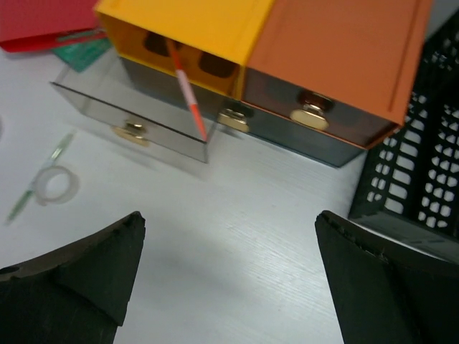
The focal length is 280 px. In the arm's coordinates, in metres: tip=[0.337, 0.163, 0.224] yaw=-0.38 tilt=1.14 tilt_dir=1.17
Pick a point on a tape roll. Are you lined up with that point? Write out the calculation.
Tape roll: at (45, 195)
Where the gripper would land if lowered vertically: (224, 243)
Gap right in the picture ≈ -0.244 m
Gap up in the picture ≈ 0.065 m
Picture right, in the arm's axes = (cos(yaw), sin(yaw)) = (cos(-0.38), sin(-0.38)) = (0.929, -0.371)
Picture up, in the arm's axes = (-sin(yaw), cos(yaw)) = (0.371, 0.929)
Move = gap right × picture right + gap up × picture up = -0.244 × (0.929, -0.371) + 0.065 × (0.371, 0.929) = (-0.203, 0.151) m
Goal = tip + move = (0.337, 0.163) + (-0.203, 0.151) = (0.134, 0.314) m
Distance to move = √((-0.203)² + 0.151²) = 0.253 m
Lined up (within 0.02 m)? 0.253 ≥ 0.02, so no
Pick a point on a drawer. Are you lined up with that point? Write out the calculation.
Drawer: at (340, 56)
Where the gripper would land if lowered vertically: (224, 243)
Gap right in the picture ≈ 0.115 m
Gap up in the picture ≈ 0.171 m
Picture right, in the arm's axes = (cos(yaw), sin(yaw)) = (cos(-0.38), sin(-0.38)) = (0.929, -0.371)
Picture up, in the arm's axes = (-sin(yaw), cos(yaw)) = (0.371, 0.929)
Move = gap right × picture right + gap up × picture up = 0.115 × (0.929, -0.371) + 0.171 × (0.371, 0.929) = (0.170, 0.116) m
Goal = tip + move = (0.337, 0.163) + (0.170, 0.116) = (0.507, 0.279) m
Distance to move = √(0.170² + 0.116²) = 0.206 m
Lined up (within 0.02 m)? 0.206 ≥ 0.02, so no
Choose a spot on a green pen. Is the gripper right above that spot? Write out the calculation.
Green pen: at (21, 203)
Where the gripper would land if lowered vertically: (224, 243)
Gap right in the picture ≈ -0.273 m
Gap up in the picture ≈ 0.053 m
Picture right, in the arm's axes = (cos(yaw), sin(yaw)) = (cos(-0.38), sin(-0.38)) = (0.929, -0.371)
Picture up, in the arm's axes = (-sin(yaw), cos(yaw)) = (0.371, 0.929)
Move = gap right × picture right + gap up × picture up = -0.273 × (0.929, -0.371) + 0.053 × (0.371, 0.929) = (-0.234, 0.151) m
Goal = tip + move = (0.337, 0.163) + (-0.234, 0.151) = (0.103, 0.314) m
Distance to move = √((-0.234)² + 0.151²) = 0.278 m
Lined up (within 0.02 m)? 0.278 ≥ 0.02, so no
